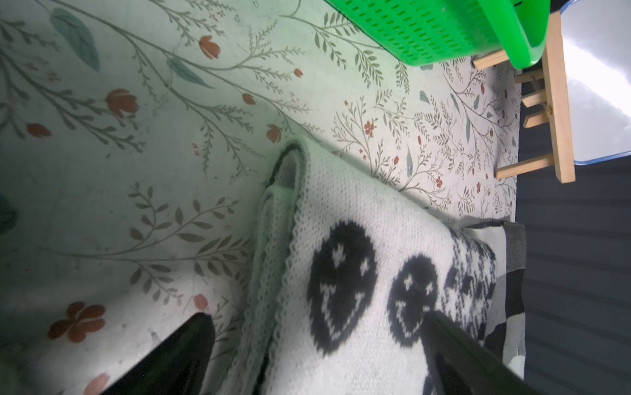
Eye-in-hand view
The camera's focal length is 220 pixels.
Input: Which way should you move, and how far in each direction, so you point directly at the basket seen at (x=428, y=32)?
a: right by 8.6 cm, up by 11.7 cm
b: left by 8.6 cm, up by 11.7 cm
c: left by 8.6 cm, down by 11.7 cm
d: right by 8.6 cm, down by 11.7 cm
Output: a
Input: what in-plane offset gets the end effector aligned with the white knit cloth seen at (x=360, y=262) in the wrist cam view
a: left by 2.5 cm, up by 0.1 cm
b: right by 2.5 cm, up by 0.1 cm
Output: b
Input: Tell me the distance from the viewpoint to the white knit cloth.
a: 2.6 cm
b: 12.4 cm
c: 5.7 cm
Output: b
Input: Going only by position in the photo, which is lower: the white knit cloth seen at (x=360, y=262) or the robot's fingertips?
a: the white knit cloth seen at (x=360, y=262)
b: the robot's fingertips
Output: b
